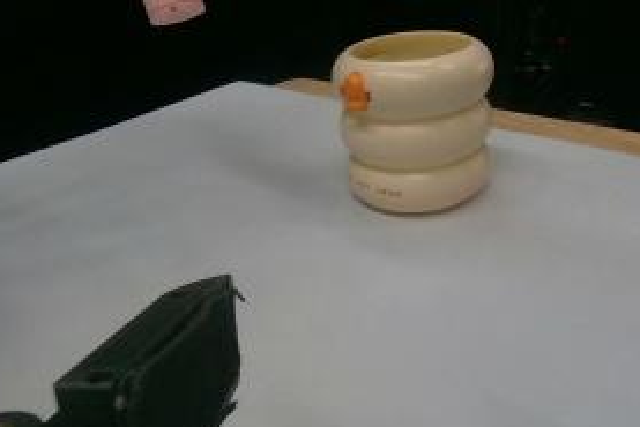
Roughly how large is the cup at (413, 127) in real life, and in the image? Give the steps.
Real size ≈ 12.5 cm
Edges: (413, 33), (413, 211)
Size in pixels = 211 - 33 = 178 px
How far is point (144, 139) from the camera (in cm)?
51.3
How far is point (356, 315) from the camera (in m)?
0.264
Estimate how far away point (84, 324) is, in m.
0.277
